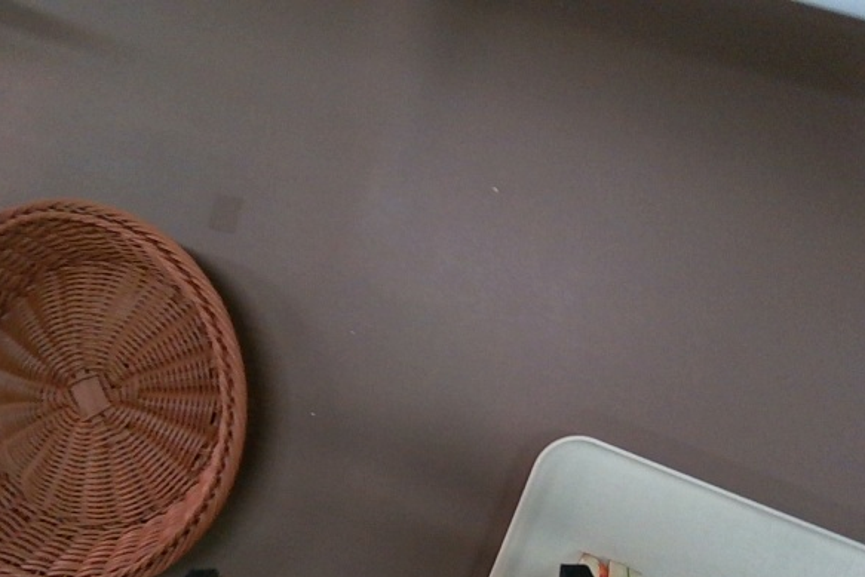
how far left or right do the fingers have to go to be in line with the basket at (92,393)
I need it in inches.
10.2 inches to the left
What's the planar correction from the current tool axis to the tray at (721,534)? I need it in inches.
8.9 inches to the right and 4.4 inches down
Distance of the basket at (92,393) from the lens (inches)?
18.2 inches
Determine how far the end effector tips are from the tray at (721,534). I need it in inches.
13.5 inches
